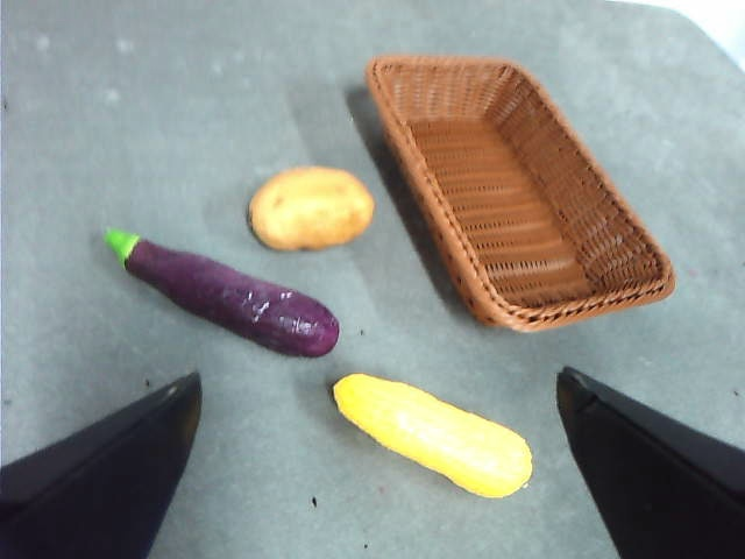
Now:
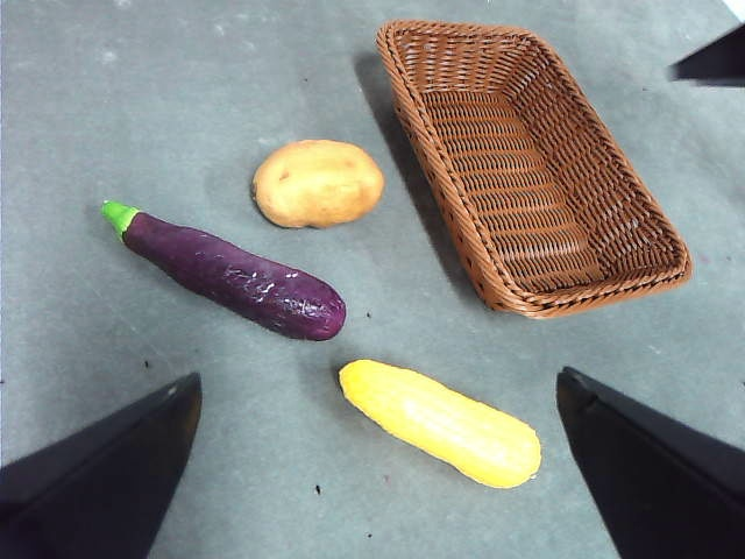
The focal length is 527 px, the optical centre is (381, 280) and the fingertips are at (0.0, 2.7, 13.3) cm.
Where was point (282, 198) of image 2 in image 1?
[276, 223]
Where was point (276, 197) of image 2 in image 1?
[271, 222]
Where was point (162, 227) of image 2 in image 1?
[162, 253]
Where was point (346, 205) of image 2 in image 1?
[337, 228]
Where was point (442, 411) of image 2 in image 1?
[434, 423]
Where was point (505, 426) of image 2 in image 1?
[496, 436]
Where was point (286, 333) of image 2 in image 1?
[282, 351]
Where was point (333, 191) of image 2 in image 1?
[325, 215]
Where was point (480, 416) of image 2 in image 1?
[471, 427]
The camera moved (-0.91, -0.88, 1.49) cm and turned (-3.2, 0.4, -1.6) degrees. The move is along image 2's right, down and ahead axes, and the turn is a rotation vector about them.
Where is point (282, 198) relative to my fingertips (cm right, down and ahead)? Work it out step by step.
In image 1: (276, 223)
Lens distortion: small
Corrected for the turn = (276, 223) rotated by (3.2, -0.4, 1.6) degrees = (273, 190)
Disparity in x = 273 - 282 = -9 px, too small to triangulate
Depth by eye ≈ 36.7 cm
Right of the camera = (x - centre x) * depth / focal length = (282 - 381) * 36.7 / 527 = -6.9 cm
Down from the camera = (y - centre y) * depth / focal length = (198 - 280) * 36.7 / 527 = -5.7 cm
Offset = (right, down, depth) - fingertips = (-6.9, -5.7, 36.7) - (0.0, 2.7, 13.3) = (-6.9, -8.4, 23.4) cm
Would the fingertips close on that exact spot? no
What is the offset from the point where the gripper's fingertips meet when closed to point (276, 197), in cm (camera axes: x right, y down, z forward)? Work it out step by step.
In image 1: (271, 222)
Lens distortion: small
Corrected for the turn = (271, 222) rotated by (3.2, -0.4, 1.6) degrees = (268, 189)
Disparity in x = 268 - 276 = -8 px, too small to triangulate
Depth by eye ≈ 36.7 cm
Right of the camera = (x - centre x) * depth / focal length = (276 - 381) * 36.7 / 527 = -7.3 cm
Down from the camera = (y - centre y) * depth / focal length = (197 - 280) * 36.7 / 527 = -5.8 cm
Offset = (right, down, depth) - fingertips = (-7.3, -5.8, 36.7) - (0.0, 2.7, 13.3) = (-7.3, -8.5, 23.4) cm
Would the fingertips close on that exact spot? no
